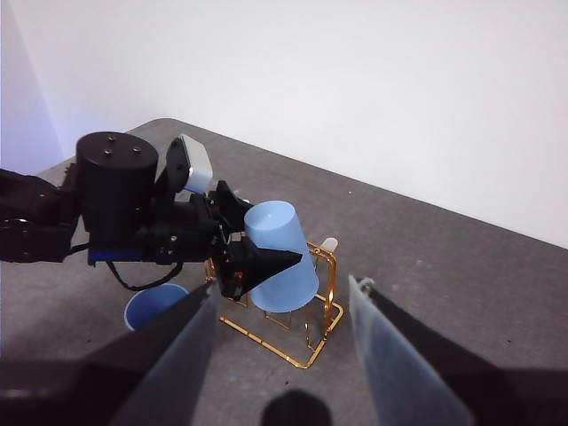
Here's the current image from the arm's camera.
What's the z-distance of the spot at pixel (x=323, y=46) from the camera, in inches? ~32.0in
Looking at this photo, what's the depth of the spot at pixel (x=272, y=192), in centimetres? ~89.6cm
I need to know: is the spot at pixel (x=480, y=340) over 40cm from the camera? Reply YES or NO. YES
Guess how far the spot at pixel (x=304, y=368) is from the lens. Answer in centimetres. ~56.9cm
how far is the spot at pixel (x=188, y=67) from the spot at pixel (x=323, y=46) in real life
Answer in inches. ~15.3in
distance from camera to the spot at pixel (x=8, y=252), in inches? ~13.4in
